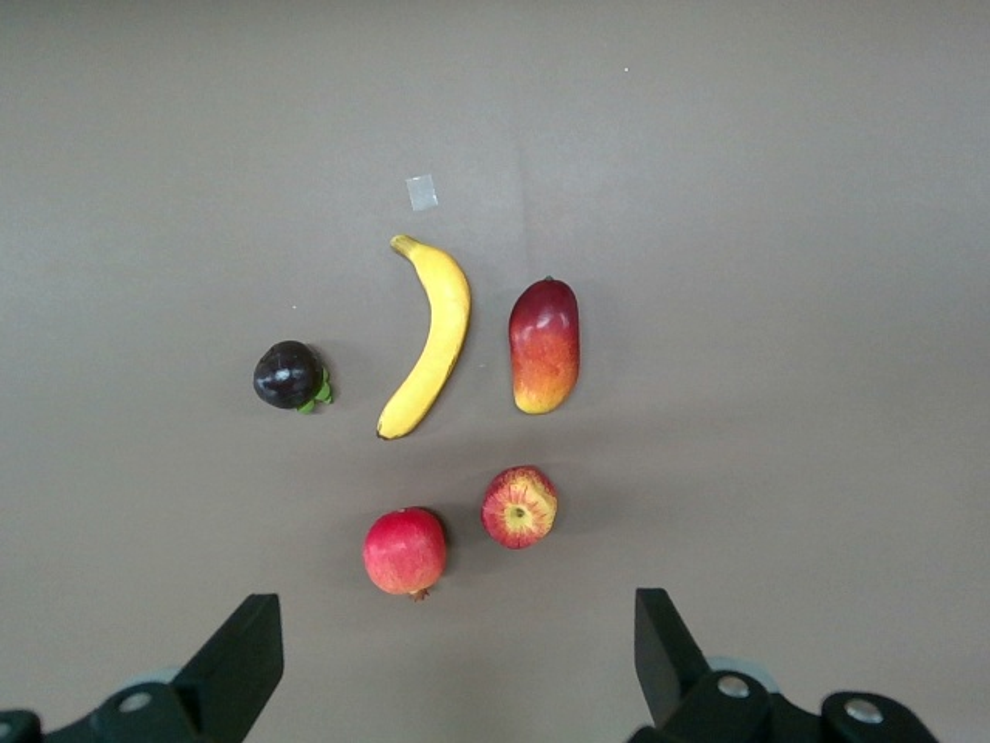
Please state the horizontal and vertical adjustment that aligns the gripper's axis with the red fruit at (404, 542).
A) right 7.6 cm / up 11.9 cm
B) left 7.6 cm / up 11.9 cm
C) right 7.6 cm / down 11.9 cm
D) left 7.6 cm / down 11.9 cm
D) left 7.6 cm / down 11.9 cm
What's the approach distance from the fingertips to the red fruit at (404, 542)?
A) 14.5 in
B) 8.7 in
A) 14.5 in
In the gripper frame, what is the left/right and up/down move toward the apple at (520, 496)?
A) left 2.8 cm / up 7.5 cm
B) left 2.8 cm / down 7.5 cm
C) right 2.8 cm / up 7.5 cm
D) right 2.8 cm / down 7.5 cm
D) right 2.8 cm / down 7.5 cm
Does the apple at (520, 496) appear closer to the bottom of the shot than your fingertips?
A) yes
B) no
B) no
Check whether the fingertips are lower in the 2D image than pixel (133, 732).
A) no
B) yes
A) no
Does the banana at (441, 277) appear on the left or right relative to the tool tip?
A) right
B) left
B) left
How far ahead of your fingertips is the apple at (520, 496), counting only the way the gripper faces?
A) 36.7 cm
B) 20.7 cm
A) 36.7 cm
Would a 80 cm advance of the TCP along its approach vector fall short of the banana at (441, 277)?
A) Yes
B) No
B) No
